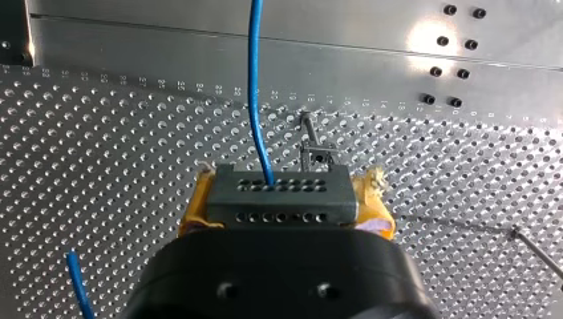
the point at column 462, row 28 or the point at column 434, row 285 nearer camera - the point at column 462, row 28
lens-to-point at column 480, row 71 distance - 0.422 meters
the point at column 546, row 73 distance to camera - 0.425 meters
the point at column 19, row 116 camera range - 0.433 meters
the point at column 434, row 285 to the point at column 396, row 27 dist - 0.333 meters
